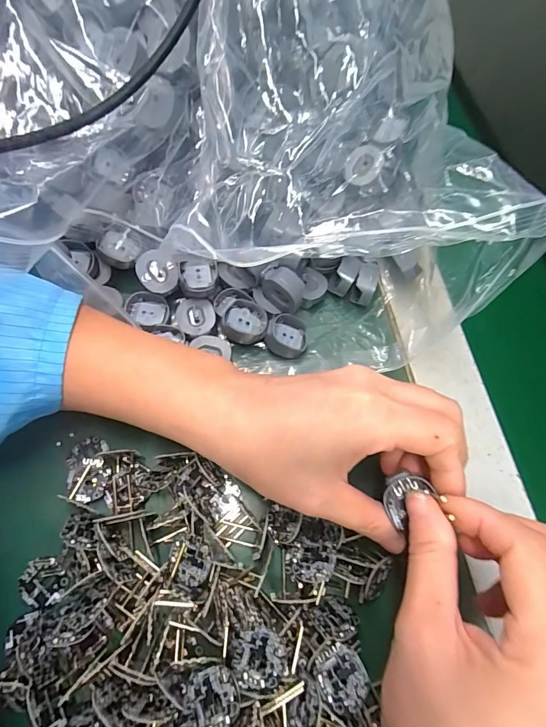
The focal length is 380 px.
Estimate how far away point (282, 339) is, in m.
0.246
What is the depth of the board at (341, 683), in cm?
17.4
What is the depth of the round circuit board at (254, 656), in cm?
17.3
